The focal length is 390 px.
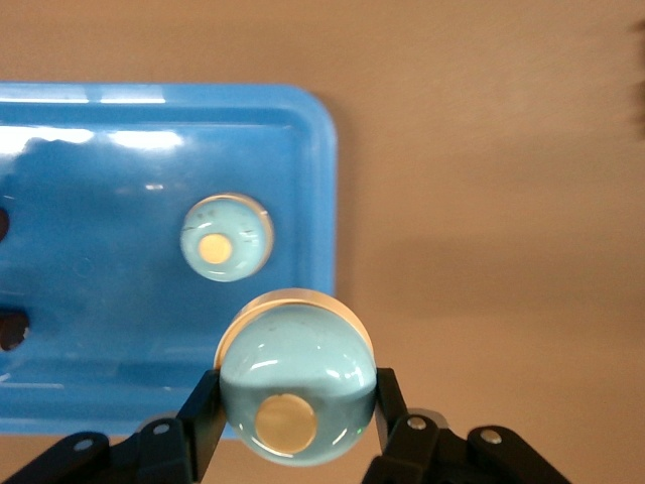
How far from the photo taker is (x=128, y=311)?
312 millimetres

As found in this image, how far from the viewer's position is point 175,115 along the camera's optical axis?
262 millimetres

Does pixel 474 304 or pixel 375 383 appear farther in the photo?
pixel 474 304

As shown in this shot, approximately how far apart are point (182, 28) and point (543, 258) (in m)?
0.31

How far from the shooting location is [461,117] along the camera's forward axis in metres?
0.27

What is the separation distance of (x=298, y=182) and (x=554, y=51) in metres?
0.20

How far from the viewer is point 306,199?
10.66 inches

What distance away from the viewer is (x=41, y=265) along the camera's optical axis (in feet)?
0.99

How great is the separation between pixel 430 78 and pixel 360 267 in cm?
14.4

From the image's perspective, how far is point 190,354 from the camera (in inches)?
12.65

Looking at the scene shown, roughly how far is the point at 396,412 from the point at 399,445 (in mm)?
20

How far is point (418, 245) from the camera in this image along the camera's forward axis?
0.30 meters

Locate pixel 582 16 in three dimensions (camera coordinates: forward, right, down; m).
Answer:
(0.256, 0.170, -0.150)

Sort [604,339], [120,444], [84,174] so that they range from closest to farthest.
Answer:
[120,444] < [84,174] < [604,339]

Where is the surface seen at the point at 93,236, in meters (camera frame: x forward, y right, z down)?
(0.296, -0.177, -0.005)

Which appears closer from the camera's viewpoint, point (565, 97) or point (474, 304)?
point (565, 97)

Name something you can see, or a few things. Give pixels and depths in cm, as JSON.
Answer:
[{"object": "light-blue bell", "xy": [296, 379], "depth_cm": 12.7}]

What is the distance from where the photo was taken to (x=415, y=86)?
26.8cm
